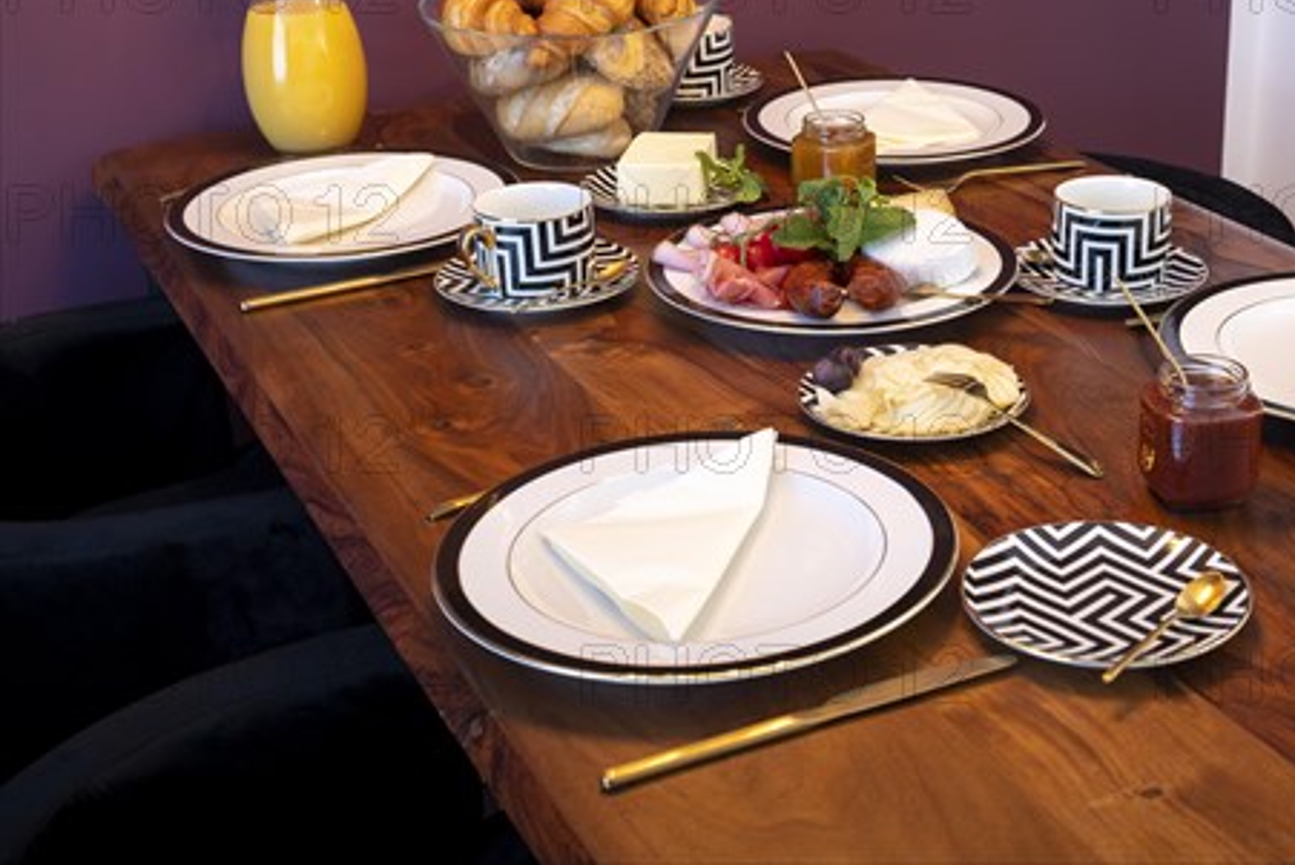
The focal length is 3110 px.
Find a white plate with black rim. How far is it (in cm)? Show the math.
Position in the image: (768, 593)
Edge pixels: (435, 587), (951, 547)
Span in the image = √((951 - 435)² + (587 - 547)²) = 518 px
True span ≈ 28.9 cm
Depth = focal length · true span / span in the image = 3110 · 28.9 / 518 = 173.5 cm
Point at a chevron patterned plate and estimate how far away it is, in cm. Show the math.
Position in the image: (1098, 593)
Edge pixels: (963, 587), (1250, 599)
Span in the image = √((1250 - 963)² + (599 - 587)²) = 287 px
True span ≈ 15.9 cm
Depth = focal length · true span / span in the image = 3110 · 15.9 / 287 = 172.3 cm
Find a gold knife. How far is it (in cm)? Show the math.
Position in the image: (805, 719)
Edge pixels: (598, 783), (1015, 656)
Span in the image = √((1015 - 598)² + (783 - 656)²) = 436 px
True span ≈ 23.0 cm
Depth = focal length · true span / span in the image = 3110 · 23.0 / 436 = 164.1 cm
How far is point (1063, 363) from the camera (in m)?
2.044
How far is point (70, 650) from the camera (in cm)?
209.7
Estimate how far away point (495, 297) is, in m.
2.169
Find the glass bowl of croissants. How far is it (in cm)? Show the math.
Position in the image: (567, 41)
Edge pixels: (420, 7), (681, 70)
Span in the image = √((681 - 420)² + (70 - 7)²) = 268 px
True span ≈ 21.1 cm
Depth = focal length · true span / span in the image = 3110 · 21.1 / 268 = 244.9 cm
